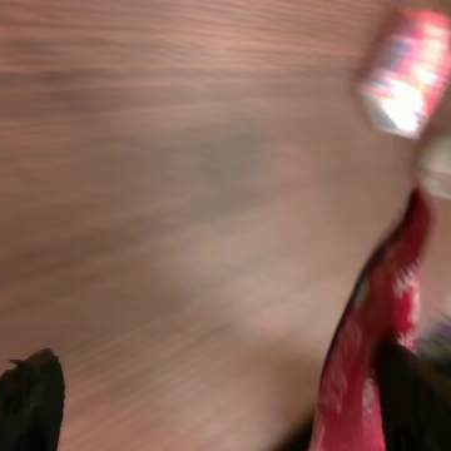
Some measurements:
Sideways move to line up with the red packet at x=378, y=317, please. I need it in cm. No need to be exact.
3 cm to the right

